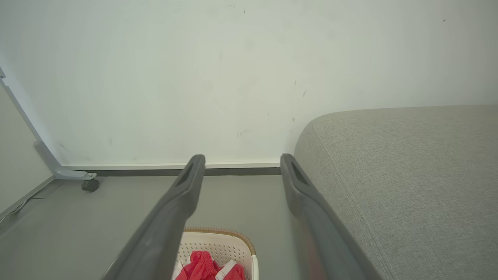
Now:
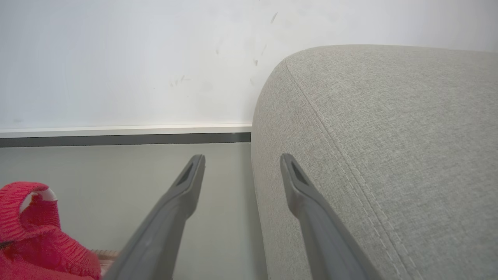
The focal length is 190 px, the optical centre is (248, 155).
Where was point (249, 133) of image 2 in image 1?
hidden
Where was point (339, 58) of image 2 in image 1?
[341, 122]
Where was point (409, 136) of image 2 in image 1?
[363, 160]
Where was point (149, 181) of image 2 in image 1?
[221, 200]
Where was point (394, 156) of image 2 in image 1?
[355, 168]
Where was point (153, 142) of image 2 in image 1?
[221, 173]
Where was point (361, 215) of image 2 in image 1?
[341, 190]
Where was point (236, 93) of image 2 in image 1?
[280, 139]
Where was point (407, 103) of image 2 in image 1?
[368, 146]
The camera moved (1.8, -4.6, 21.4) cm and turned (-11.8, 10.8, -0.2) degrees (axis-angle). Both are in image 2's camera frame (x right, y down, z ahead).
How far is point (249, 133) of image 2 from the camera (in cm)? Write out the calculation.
Match in image 1: hidden, so can't triangulate
Estimated depth ≈ 57.4 cm
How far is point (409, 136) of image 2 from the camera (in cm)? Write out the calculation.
Match in image 1: (363, 160)
Lens distortion: small
Corrected for the turn = (363, 160) rotated by (11.8, -10.8, 0.2) degrees = (320, 122)
Disparity in x = 320 - 409 = -89 px
Pixels from centre = 320 - 248 = 72 px
Depth = (focal length * move right - pixels from centre * move ahead) / disparity = (190 * 1.8 - 72 * 21.4) / (-89) = (342 - 1540.8) / (-89) = -1198.8 / (-89) = 13.5 cm
